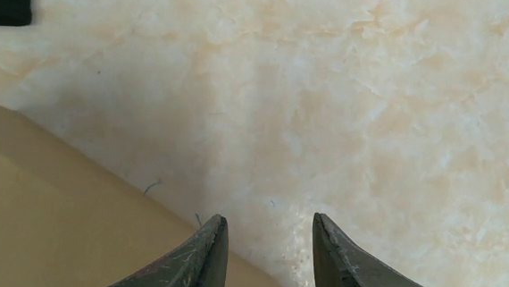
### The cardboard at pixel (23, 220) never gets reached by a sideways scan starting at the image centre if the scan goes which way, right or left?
Right

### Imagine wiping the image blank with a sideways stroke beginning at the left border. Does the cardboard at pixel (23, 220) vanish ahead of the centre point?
Yes

